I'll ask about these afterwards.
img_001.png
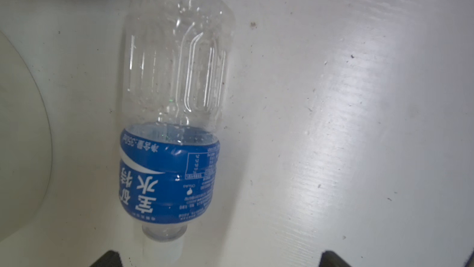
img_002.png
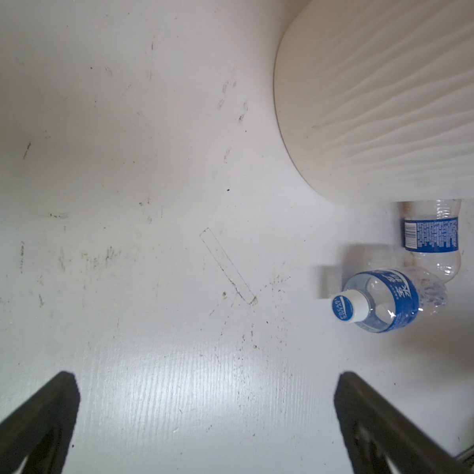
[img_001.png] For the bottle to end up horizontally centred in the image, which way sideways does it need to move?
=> right
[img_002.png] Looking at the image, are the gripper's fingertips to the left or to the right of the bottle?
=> left
